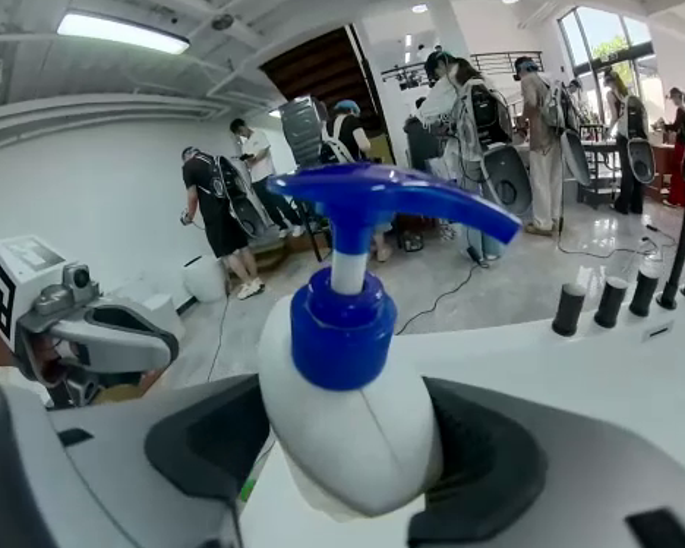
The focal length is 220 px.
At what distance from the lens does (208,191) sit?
1.838 m

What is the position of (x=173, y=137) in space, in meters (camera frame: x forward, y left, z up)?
(2.392, 2.413, 1.943)

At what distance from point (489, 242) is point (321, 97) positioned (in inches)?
131.65

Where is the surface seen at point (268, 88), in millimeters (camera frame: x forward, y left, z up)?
(3044, 1278, 3191)

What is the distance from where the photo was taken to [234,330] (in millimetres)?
1748

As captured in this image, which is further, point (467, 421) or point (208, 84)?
point (208, 84)

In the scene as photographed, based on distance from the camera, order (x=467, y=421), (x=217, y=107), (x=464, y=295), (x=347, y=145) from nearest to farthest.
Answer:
(x=467, y=421) → (x=464, y=295) → (x=347, y=145) → (x=217, y=107)

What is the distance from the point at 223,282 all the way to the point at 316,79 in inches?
125.42

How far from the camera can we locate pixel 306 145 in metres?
2.628

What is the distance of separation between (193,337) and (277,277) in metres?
1.104

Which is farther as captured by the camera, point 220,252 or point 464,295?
point 220,252

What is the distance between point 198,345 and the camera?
5.529 ft

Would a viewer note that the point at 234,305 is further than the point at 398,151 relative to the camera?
No

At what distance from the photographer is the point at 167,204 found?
7.687 ft

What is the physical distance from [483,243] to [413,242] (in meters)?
0.700

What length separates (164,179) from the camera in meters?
2.301

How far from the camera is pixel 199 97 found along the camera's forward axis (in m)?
2.350

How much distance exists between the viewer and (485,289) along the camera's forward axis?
1.329m

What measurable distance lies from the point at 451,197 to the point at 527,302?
1513 millimetres

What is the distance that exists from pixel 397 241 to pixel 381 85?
1965mm

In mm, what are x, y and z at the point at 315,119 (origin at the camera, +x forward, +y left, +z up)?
(2468, 346, 1965)

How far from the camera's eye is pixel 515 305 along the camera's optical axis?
3.668ft

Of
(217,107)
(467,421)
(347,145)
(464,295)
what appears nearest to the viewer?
(467,421)
